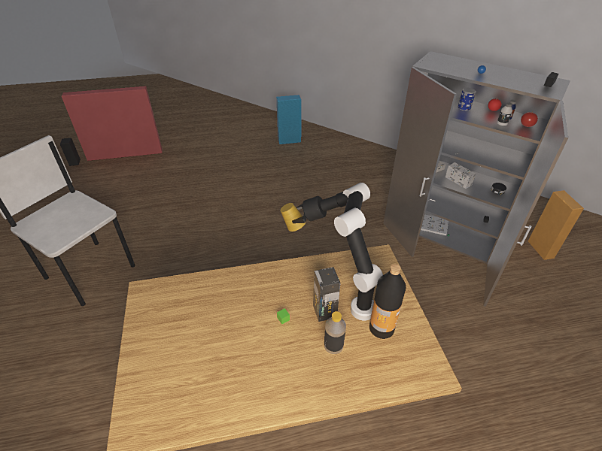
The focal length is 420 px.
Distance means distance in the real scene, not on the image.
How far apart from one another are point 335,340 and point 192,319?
0.52 meters

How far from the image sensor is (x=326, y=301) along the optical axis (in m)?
1.40

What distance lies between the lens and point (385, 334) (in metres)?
1.41

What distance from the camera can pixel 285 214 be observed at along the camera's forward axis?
5.231 feet

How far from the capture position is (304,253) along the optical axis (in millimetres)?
2875

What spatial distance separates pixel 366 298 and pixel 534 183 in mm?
1234

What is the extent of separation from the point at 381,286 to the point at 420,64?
158.9 centimetres

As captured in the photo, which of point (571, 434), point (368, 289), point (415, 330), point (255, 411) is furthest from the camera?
point (571, 434)

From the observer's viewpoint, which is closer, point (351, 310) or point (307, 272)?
point (351, 310)

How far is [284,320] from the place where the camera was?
145.6 cm

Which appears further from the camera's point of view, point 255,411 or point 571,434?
point 571,434

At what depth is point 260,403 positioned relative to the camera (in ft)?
4.12

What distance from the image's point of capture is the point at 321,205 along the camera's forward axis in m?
1.56

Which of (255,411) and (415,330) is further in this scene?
(415,330)

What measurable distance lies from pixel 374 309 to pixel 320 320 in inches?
8.29

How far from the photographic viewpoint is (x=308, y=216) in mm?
1566

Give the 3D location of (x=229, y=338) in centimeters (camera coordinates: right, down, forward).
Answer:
(-24.2, 38.5, 142.1)

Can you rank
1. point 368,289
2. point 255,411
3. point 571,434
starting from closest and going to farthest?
point 255,411
point 368,289
point 571,434

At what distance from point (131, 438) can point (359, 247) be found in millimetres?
864

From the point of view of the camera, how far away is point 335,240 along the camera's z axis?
9.758 feet

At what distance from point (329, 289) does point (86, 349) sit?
1.68m

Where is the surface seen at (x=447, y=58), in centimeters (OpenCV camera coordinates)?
(84.6, -96.8, 241.8)

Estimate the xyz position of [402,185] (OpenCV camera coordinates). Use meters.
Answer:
(0.663, -0.262, 2.717)
